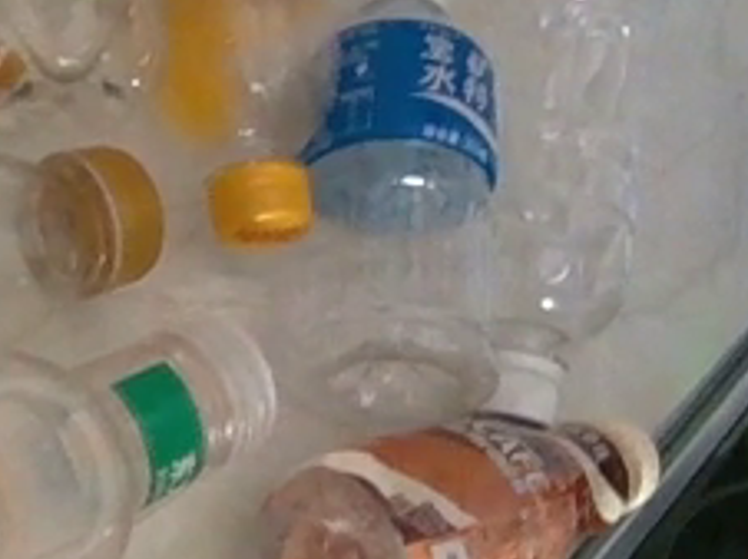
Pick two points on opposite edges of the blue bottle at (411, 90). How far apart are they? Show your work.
Actual size ~ 5.3 cm
Edge pixels: (332, 90), (494, 90)
Size in the image = 494 - 332 = 162 px
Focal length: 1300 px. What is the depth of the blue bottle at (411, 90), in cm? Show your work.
Distance from the camera = focal length * actual size / size in the image = 1300 * 5.3 / 162 = 42.5 cm
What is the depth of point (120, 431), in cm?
31.5
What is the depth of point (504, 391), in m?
0.423
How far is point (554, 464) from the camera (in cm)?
39.2
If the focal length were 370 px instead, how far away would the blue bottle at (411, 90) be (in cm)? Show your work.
Distance from the camera = focal length * actual size / size in the image = 370 * 5.3 / 162 = 12.1 cm
